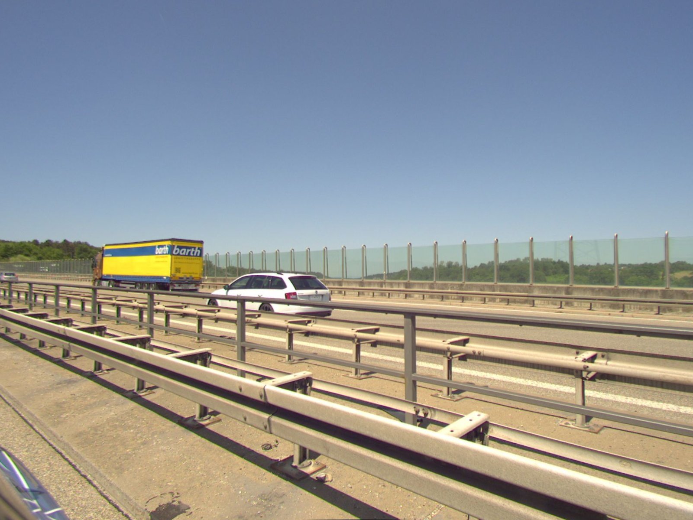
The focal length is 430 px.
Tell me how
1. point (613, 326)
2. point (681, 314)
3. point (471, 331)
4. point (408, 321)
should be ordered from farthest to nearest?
point (681, 314) > point (613, 326) > point (471, 331) > point (408, 321)

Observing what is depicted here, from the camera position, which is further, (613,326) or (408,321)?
(613,326)

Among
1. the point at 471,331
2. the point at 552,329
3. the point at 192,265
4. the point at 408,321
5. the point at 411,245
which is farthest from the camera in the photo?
the point at 192,265

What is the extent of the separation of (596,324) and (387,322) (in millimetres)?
9148

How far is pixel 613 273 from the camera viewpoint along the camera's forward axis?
66.4ft

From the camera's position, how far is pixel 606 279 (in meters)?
20.4

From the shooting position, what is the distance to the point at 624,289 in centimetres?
1978

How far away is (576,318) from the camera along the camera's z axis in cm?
1719

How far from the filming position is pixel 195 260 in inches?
1214

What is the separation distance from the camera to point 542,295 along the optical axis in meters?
21.1

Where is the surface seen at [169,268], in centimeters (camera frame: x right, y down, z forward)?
(-1302, 56, 3222)

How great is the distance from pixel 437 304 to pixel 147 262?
31.4 metres

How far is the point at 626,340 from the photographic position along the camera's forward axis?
34.3ft

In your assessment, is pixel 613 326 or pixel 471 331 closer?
pixel 471 331

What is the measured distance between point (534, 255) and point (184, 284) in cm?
2276

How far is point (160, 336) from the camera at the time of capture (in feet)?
29.6

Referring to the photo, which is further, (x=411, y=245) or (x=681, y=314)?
(x=411, y=245)

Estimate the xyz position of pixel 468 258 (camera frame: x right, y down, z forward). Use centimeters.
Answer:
(723, -8, 2537)

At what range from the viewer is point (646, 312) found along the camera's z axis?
62.1 feet

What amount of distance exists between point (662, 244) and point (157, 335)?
2067 cm

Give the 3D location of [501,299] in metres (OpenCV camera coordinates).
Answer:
(8.22, 2.01, 22.59)

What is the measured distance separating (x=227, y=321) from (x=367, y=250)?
23.2 meters

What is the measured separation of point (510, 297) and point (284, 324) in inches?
714
